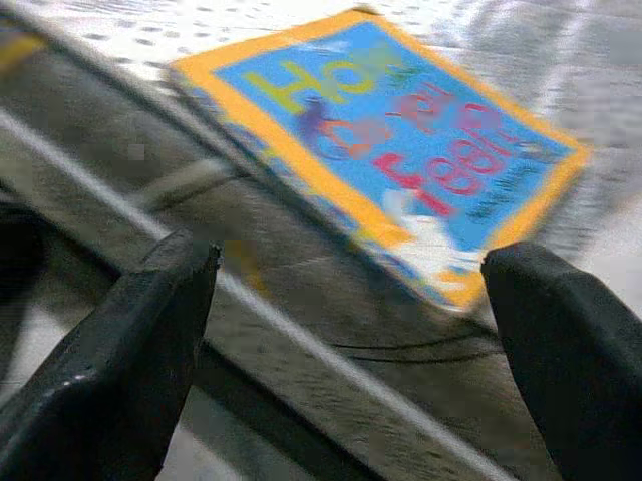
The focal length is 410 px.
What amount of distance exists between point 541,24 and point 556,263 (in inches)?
14.22

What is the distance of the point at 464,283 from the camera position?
15.4 cm

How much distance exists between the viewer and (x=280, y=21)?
0.27 meters

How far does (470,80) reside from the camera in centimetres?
25.4

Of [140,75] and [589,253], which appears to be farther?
[140,75]

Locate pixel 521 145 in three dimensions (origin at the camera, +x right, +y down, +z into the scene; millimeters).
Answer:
(105, -49, 216)

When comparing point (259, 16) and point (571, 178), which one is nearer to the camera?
point (571, 178)

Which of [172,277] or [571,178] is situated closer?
[172,277]

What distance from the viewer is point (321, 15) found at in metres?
0.28

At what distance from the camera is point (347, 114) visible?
202 mm

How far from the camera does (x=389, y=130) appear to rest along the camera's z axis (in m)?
0.20

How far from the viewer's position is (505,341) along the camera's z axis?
9.4 centimetres

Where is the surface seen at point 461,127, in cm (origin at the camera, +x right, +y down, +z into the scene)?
(7.3, -5.8, 21.4)

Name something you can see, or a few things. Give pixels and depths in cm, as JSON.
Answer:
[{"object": "book", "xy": [392, 139], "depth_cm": 19.6}]

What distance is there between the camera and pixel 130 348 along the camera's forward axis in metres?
0.06

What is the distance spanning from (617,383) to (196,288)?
0.07m

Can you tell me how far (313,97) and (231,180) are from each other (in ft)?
0.20

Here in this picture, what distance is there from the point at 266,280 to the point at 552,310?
5.64 inches
